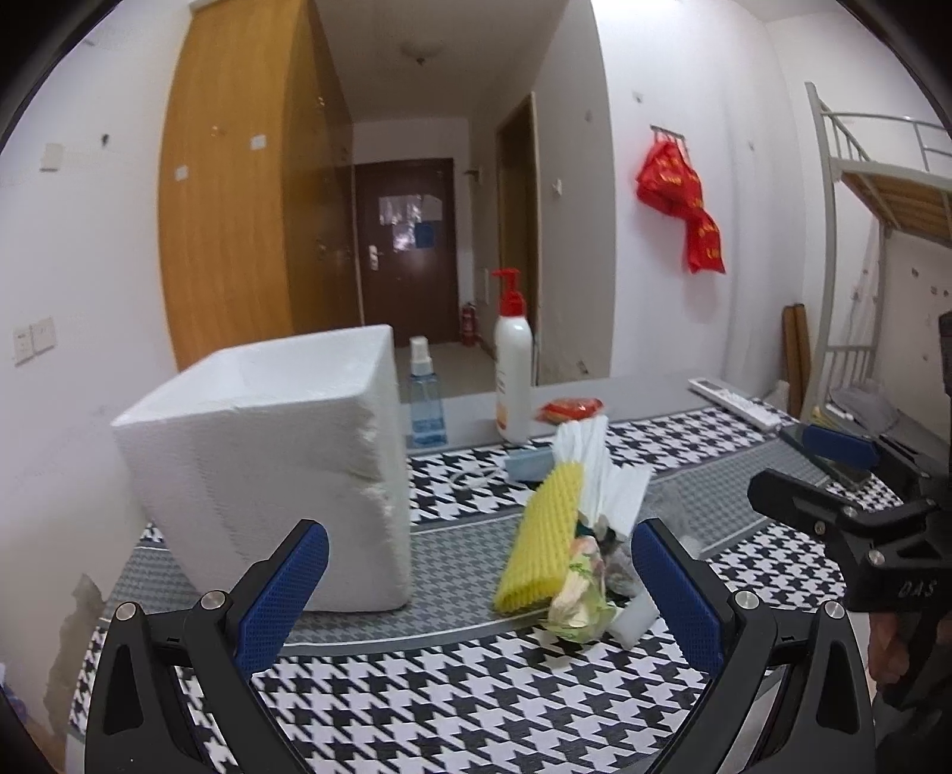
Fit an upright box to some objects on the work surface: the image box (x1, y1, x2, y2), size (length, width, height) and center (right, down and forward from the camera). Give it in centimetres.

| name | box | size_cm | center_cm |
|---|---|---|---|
| crumpled plastic wrapper | [544, 536, 618, 644] | [6.5, 3.8, 4.1] | [7.0, 13.4, 19.5] |
| yellow foam net | [494, 463, 583, 613] | [10.7, 4.0, 5.8] | [5.1, 10.9, 23.9] |

